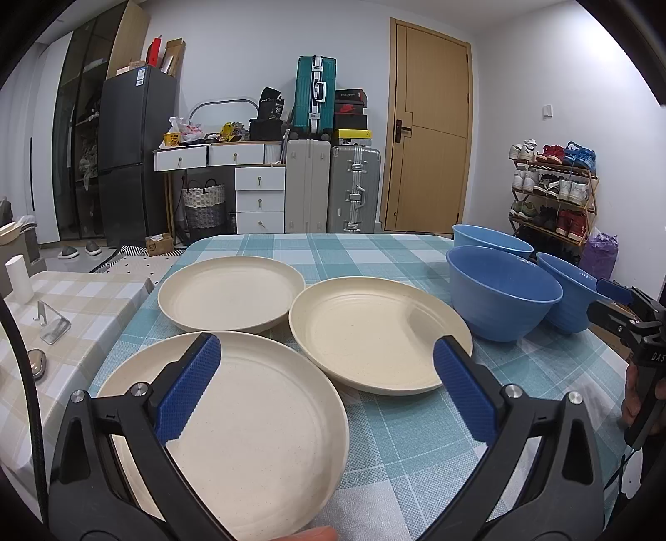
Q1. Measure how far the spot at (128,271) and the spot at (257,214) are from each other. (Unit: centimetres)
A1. approx 120 centimetres

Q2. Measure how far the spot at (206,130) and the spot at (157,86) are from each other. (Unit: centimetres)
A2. approx 76 centimetres

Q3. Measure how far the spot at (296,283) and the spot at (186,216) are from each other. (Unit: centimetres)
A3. approx 209 centimetres

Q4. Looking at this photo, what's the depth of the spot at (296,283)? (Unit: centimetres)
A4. Close to 41 centimetres.

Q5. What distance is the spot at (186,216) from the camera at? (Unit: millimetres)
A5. About 2052 millimetres.

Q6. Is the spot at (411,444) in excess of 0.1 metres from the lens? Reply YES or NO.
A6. YES

